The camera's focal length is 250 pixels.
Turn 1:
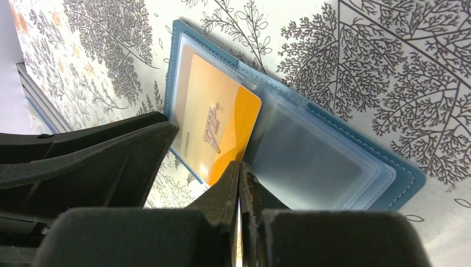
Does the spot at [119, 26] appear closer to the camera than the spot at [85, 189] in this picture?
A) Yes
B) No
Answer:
B
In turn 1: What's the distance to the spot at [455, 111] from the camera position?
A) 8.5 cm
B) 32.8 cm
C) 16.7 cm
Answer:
A
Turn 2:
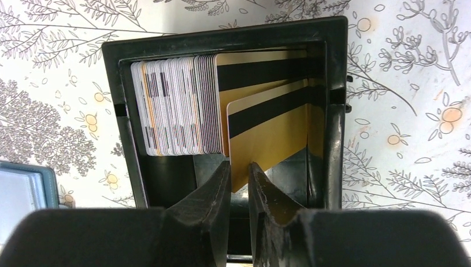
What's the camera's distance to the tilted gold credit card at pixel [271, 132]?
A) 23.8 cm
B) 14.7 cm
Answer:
B
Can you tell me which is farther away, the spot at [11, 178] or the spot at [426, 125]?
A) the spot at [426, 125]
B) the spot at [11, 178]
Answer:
B
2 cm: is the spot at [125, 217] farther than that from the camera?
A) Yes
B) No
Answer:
A
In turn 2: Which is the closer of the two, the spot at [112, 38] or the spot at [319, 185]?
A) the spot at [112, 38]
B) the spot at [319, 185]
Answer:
B
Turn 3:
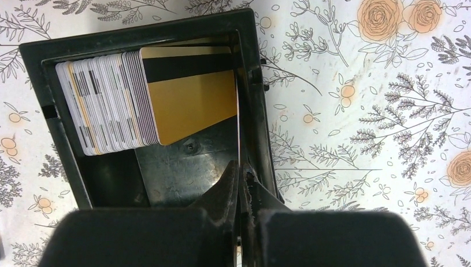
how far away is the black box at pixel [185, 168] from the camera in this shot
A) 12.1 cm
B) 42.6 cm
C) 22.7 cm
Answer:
C
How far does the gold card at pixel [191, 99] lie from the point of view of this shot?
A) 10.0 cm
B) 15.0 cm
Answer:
B
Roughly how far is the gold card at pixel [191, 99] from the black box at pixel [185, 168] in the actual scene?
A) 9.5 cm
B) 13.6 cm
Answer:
A
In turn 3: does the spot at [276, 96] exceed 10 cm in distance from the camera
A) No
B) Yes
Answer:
B
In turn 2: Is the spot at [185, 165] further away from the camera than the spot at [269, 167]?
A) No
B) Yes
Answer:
B
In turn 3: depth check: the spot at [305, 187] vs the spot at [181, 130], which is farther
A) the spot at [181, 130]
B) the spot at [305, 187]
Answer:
B
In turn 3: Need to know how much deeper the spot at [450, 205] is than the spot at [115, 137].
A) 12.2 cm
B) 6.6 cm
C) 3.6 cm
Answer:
A
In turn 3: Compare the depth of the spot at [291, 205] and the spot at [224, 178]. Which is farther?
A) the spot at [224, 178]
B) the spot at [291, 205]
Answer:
B
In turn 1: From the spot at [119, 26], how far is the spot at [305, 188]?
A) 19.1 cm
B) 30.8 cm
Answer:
A
